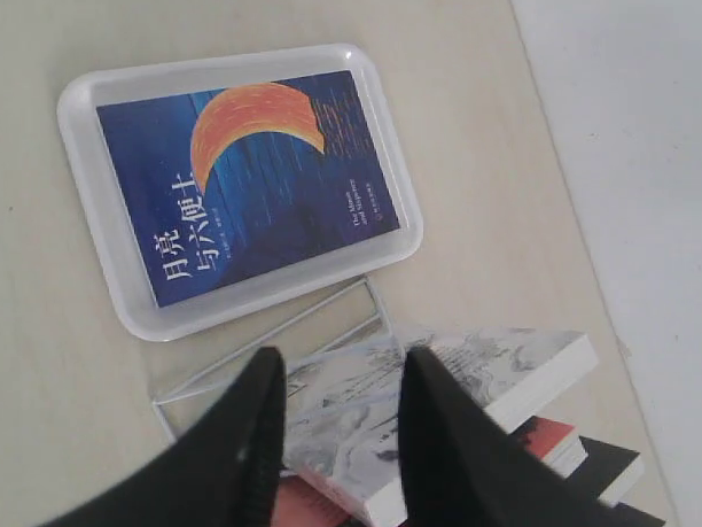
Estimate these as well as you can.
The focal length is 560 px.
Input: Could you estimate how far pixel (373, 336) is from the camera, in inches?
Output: 18.2 in.
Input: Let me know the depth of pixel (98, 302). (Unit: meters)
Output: Around 0.388 m.
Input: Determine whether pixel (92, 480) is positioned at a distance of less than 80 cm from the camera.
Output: yep
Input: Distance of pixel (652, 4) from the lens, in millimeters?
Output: Roughly 470 mm.
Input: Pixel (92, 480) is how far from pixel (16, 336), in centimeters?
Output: My estimate is 10.5 cm.
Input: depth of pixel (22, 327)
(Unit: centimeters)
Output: Its depth is about 36.7 cm.
